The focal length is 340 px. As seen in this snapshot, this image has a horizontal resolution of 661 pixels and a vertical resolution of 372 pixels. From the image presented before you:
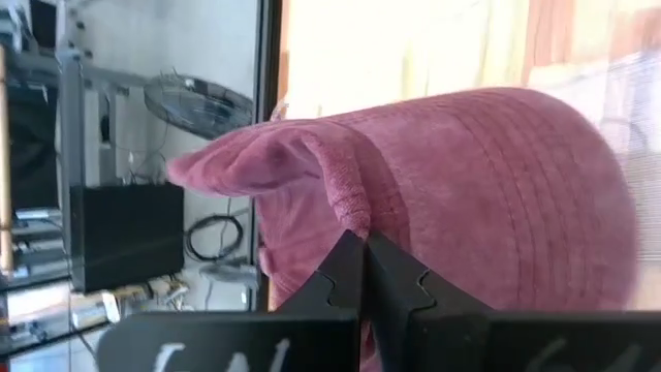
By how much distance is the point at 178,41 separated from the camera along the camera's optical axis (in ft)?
7.375

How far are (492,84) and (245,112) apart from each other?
3.700 feet

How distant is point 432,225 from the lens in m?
0.121

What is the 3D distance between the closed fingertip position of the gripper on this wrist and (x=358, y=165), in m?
0.029

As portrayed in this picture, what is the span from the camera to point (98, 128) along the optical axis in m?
2.336

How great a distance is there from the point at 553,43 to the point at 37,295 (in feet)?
10.472

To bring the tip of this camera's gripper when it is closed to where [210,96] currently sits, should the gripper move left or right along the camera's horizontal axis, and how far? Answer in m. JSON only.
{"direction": "left", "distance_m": 0.456}

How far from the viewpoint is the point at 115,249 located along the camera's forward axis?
186.8cm

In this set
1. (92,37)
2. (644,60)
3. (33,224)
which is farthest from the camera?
(92,37)

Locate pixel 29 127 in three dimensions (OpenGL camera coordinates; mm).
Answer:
(-1837, 373, -2002)

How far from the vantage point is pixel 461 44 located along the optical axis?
0.245m

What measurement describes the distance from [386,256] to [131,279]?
2.238m

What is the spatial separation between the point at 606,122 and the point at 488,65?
8.1 cm

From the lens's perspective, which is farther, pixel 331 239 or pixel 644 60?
pixel 644 60

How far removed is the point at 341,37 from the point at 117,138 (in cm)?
271.9

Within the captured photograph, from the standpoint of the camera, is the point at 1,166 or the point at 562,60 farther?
the point at 1,166

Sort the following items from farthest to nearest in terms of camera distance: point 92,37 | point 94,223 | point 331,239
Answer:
1. point 92,37
2. point 94,223
3. point 331,239

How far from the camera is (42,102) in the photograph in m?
2.021

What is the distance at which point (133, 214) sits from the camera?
77.35 inches

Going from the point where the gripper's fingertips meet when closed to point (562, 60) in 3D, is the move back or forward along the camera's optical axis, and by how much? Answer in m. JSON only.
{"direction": "forward", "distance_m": 0.098}

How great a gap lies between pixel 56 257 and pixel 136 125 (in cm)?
112.1

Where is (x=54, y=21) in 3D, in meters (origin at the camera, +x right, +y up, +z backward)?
(-2.951, 1.778, -3.504)

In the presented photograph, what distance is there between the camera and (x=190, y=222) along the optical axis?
7.031 feet

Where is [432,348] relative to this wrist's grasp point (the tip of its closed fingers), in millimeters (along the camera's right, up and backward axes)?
(5, -5, 59)

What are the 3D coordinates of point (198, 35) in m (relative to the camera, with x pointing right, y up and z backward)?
(-0.842, 0.962, -2.080)

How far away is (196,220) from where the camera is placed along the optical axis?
6.824ft
